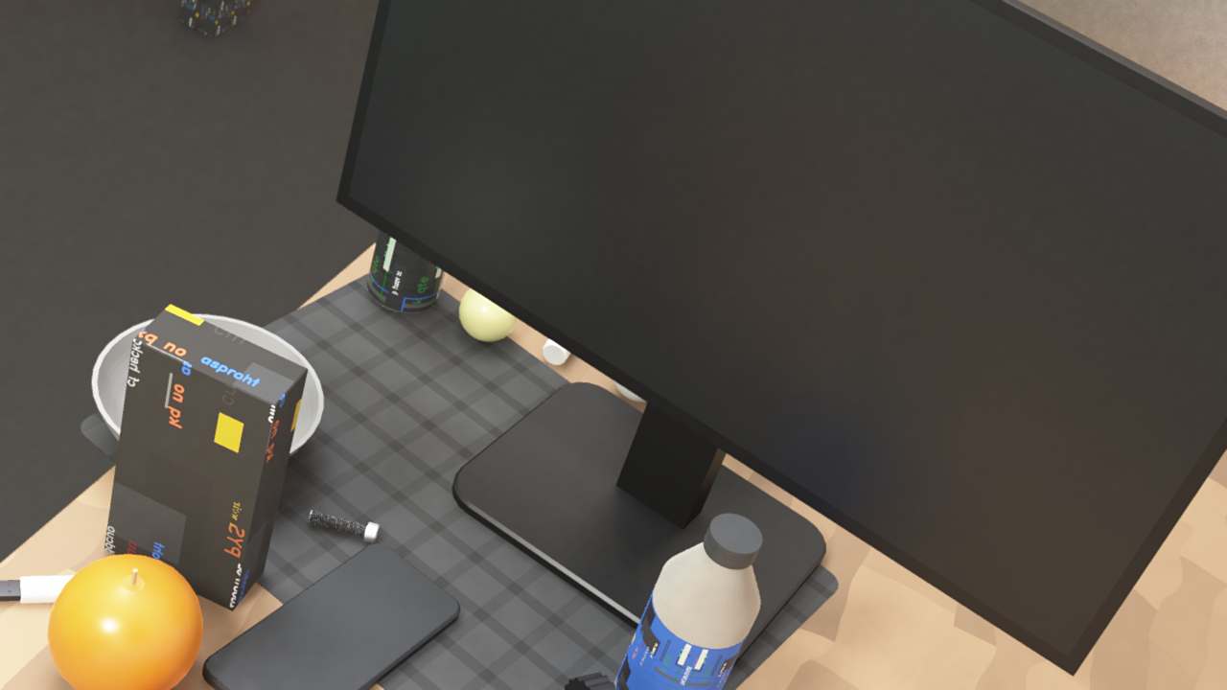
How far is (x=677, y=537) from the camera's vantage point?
116.6 centimetres

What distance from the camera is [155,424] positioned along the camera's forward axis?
969mm

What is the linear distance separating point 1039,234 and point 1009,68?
0.298 feet

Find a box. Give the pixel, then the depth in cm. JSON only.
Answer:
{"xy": [202, 453], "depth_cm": 96.9}

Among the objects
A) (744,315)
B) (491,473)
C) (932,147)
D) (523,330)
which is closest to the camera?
(932,147)

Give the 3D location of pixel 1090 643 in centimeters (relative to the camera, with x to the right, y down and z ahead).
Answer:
(27.6, 17.3, 102.7)

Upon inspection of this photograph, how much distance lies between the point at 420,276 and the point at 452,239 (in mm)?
105

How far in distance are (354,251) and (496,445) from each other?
1.724 m

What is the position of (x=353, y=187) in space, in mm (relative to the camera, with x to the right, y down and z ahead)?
(-174, -105, 1184)

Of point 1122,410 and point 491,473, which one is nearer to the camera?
point 1122,410

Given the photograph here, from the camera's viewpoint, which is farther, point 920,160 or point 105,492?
point 105,492

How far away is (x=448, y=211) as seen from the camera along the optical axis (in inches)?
45.20

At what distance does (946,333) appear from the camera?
0.988 metres

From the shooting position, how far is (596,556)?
1.133 metres

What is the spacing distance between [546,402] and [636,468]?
9.6cm

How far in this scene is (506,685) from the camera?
1046mm

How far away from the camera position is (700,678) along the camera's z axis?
1002 mm

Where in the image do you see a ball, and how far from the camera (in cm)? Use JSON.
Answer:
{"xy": [484, 318], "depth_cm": 125.3}

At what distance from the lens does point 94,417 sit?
1120 mm
